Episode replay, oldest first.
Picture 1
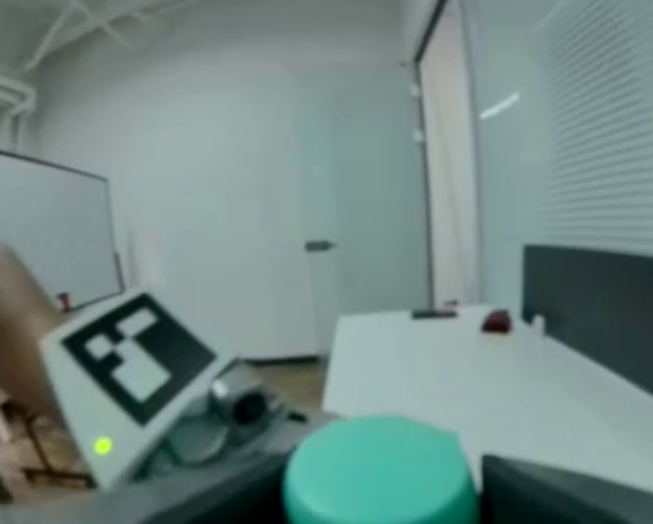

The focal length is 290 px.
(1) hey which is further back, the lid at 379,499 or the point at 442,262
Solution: point at 442,262
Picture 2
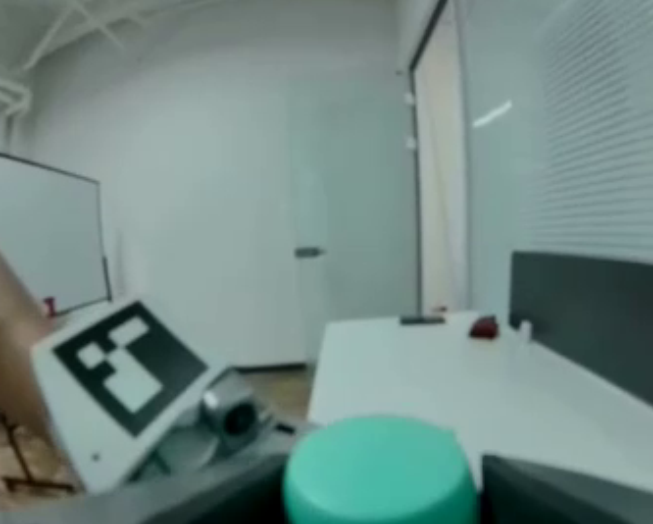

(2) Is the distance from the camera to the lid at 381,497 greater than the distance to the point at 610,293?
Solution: No.
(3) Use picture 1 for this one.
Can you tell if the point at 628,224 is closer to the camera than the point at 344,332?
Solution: Yes.
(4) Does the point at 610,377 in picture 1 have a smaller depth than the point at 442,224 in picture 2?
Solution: Yes.
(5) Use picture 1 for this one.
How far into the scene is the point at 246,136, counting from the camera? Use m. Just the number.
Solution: 2.41
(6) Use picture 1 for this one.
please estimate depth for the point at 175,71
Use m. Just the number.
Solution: 2.45
